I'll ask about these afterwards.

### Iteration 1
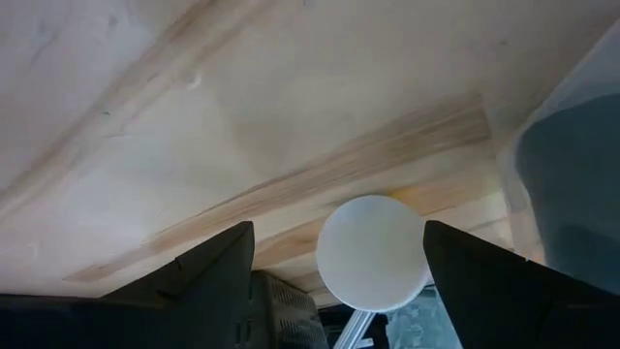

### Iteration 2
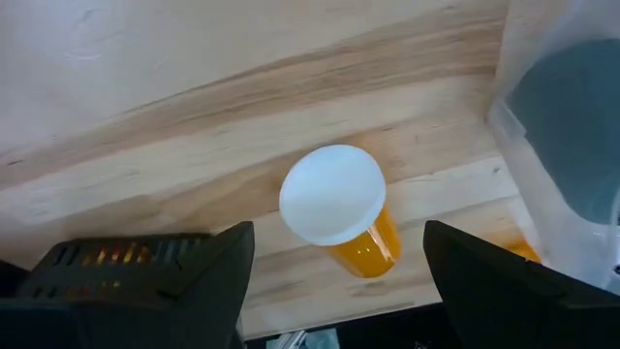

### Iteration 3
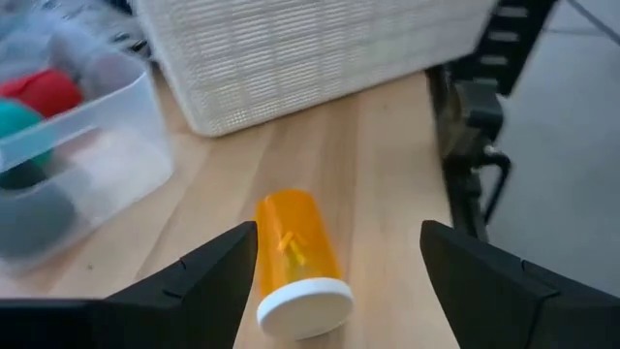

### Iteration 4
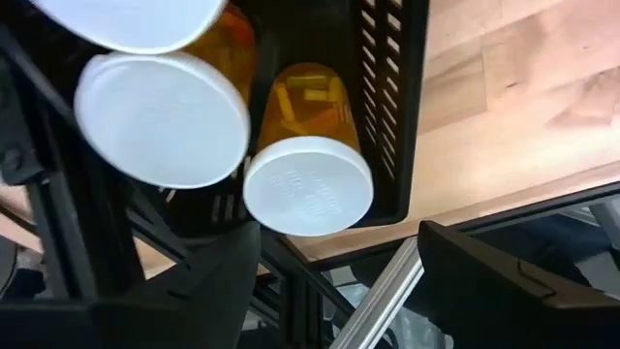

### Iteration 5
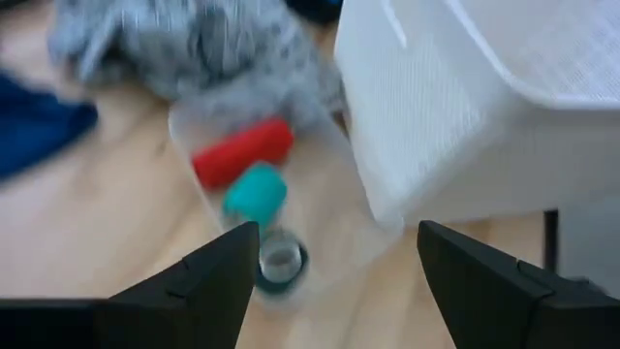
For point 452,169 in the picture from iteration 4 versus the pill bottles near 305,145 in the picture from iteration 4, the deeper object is point 452,169 in the picture from iteration 4.
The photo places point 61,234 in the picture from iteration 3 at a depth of 196 millimetres.
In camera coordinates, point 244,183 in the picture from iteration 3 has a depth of 233 millimetres.
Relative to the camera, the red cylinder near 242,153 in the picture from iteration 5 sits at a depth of 319 millimetres.
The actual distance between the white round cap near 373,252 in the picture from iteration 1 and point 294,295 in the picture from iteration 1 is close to 155 millimetres.
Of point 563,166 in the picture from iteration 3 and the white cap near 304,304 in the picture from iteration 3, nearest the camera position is the white cap near 304,304 in the picture from iteration 3.
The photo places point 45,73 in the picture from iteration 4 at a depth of 92 millimetres.
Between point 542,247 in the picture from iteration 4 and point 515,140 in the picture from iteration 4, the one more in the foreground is point 515,140 in the picture from iteration 4.
